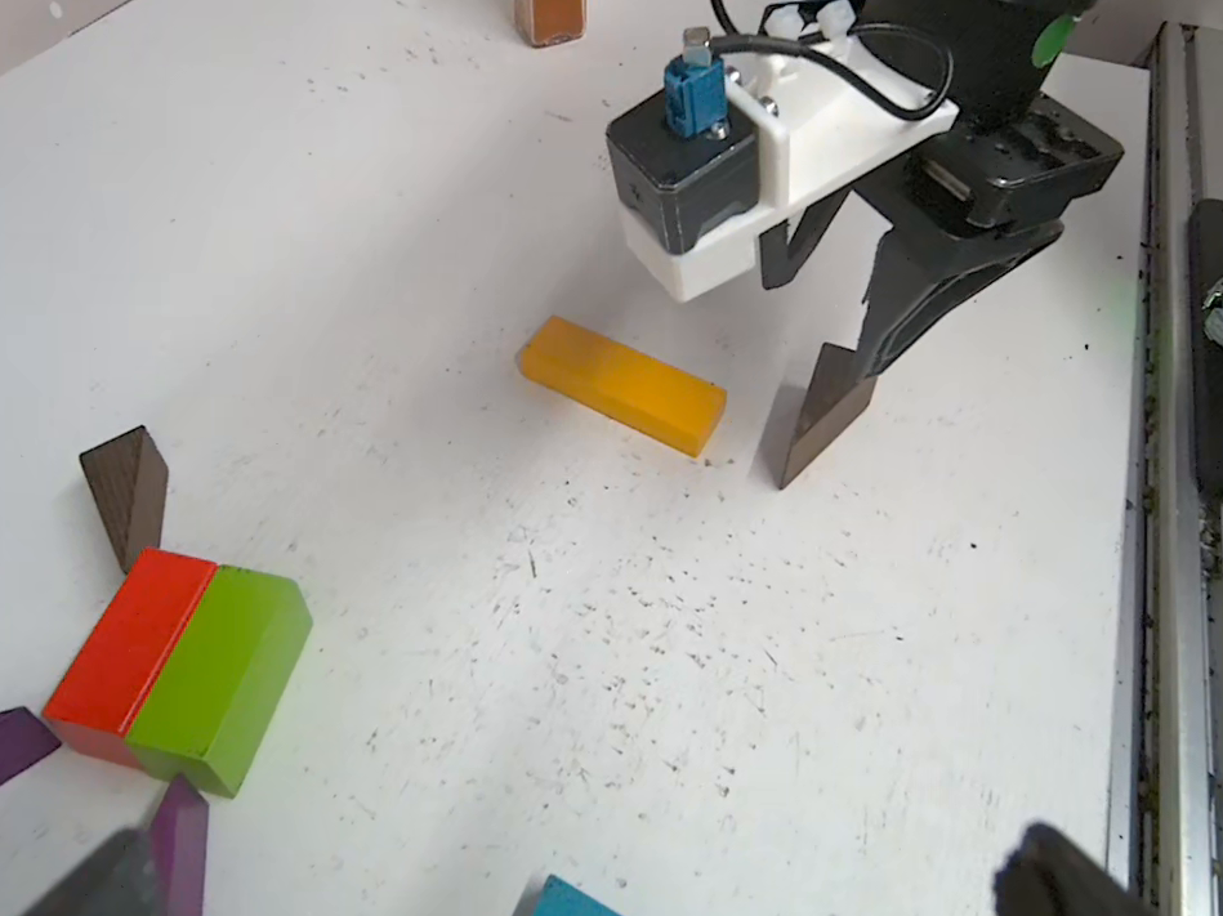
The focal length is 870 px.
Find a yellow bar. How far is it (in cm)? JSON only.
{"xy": [612, 378], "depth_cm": 38.4}
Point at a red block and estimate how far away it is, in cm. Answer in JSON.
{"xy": [97, 700], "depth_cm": 27.5}
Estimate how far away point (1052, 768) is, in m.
0.29
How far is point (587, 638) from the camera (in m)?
0.32
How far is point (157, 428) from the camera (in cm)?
38.7
